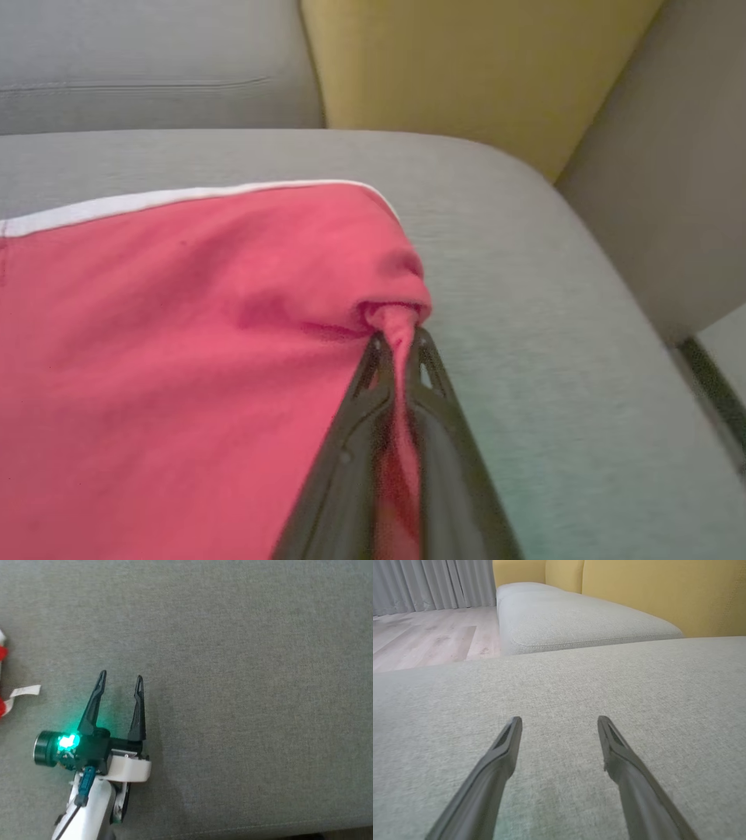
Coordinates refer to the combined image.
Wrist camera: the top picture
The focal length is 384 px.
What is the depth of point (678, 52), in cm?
36.7
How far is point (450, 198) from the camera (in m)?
0.263
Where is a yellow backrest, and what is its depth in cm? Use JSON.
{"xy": [457, 69], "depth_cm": 34.5}
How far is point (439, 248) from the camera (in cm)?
22.8
